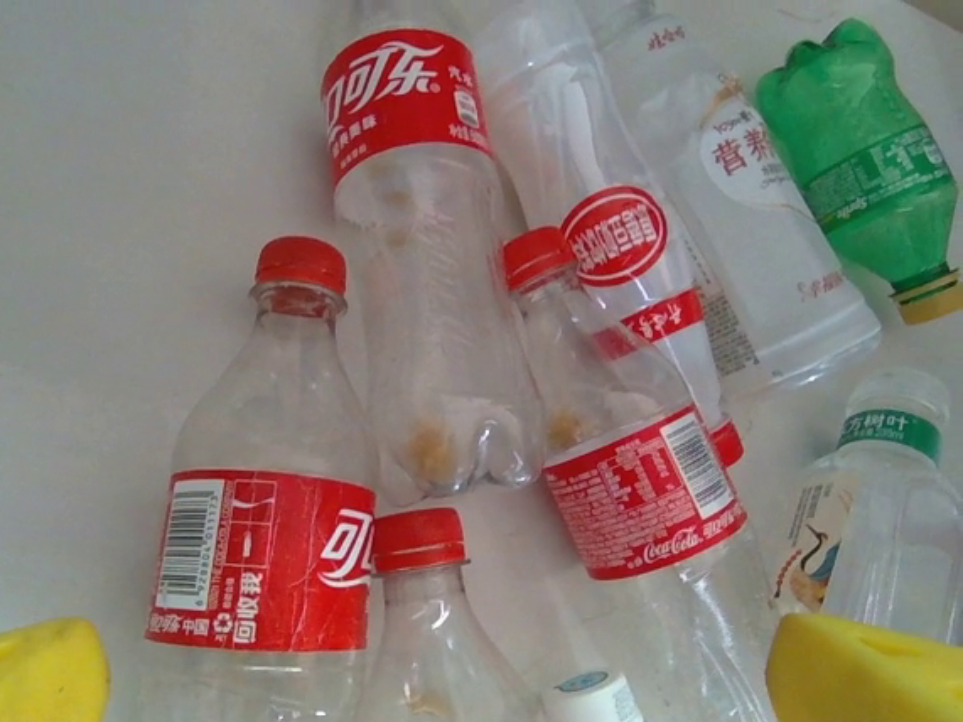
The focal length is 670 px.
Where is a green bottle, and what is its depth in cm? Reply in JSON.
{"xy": [862, 152], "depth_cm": 33.3}
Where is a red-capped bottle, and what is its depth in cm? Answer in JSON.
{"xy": [432, 675], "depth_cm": 19.7}
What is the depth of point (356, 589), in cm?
18.4
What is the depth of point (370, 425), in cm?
21.7
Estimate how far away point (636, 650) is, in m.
0.249
